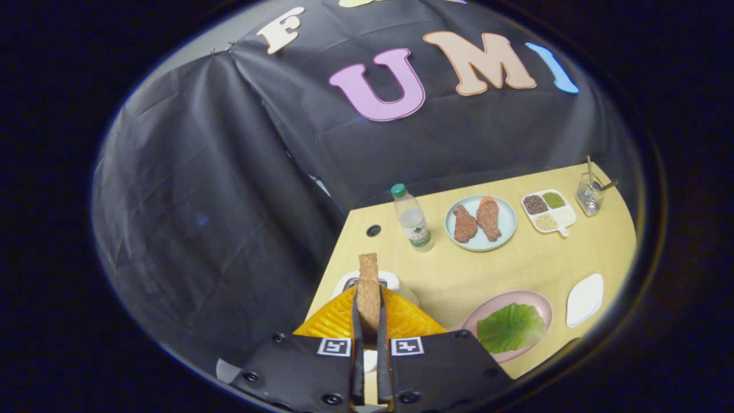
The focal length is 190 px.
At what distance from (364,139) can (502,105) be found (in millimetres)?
557

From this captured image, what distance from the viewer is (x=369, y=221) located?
71.9 cm

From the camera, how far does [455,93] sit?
0.46 metres

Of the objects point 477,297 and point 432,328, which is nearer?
point 432,328

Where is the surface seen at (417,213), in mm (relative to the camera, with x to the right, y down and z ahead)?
(100, -3, 408)

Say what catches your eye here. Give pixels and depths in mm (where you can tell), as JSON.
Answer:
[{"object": "leafy greens", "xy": [509, 327]}, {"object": "white toaster", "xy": [391, 281], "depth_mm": 283}, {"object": "desk", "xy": [459, 269], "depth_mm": 407}, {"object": "sectioned seasoning dish", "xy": [548, 211]}, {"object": "pink plate", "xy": [536, 301]}, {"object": "small white tray", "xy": [585, 299]}]

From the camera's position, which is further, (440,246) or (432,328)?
(440,246)

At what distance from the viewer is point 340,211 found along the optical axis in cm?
90.3

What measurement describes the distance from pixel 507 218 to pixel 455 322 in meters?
0.34

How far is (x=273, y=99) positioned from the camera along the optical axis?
1.814 ft

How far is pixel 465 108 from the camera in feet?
1.62

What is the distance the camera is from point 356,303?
11.0cm

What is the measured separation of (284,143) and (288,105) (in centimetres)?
19.1

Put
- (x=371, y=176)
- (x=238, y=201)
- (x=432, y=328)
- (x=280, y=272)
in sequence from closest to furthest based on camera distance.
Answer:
(x=432, y=328) < (x=238, y=201) < (x=280, y=272) < (x=371, y=176)

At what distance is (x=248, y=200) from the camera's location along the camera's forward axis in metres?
0.57

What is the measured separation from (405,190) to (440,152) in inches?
15.62

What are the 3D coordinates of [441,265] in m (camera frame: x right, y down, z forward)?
(0.177, 0.150, 0.441)

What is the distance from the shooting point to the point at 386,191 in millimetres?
828
